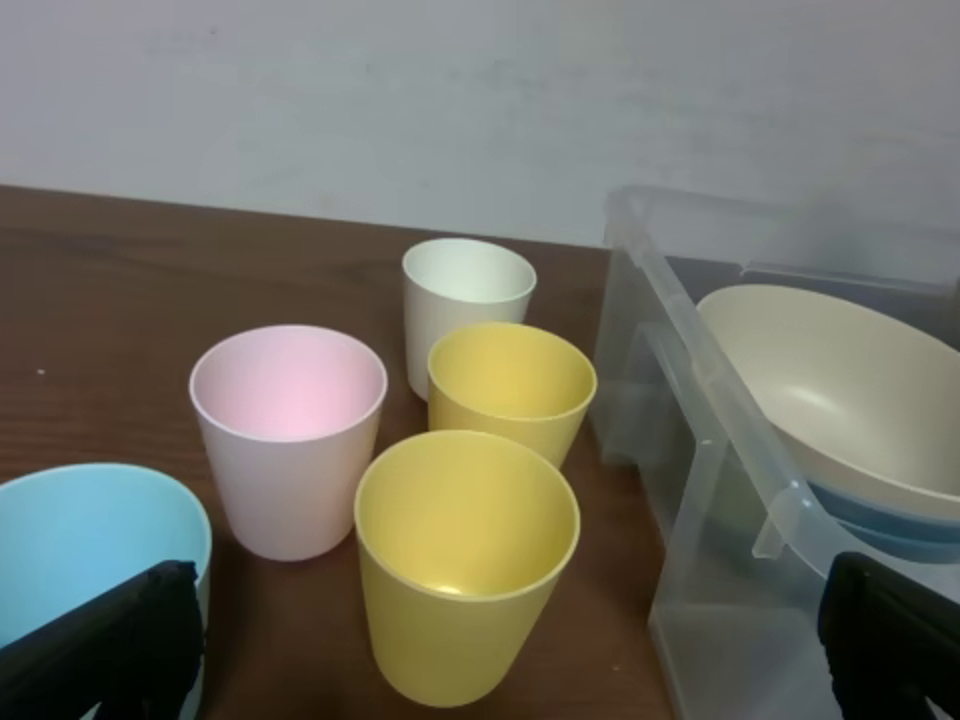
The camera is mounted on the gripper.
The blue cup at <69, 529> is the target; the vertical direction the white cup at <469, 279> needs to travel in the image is down.
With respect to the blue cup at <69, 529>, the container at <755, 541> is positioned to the right in the frame.
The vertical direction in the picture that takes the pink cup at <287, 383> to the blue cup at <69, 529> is down.
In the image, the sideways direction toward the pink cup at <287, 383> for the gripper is left.
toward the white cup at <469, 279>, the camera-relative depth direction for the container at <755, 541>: farther
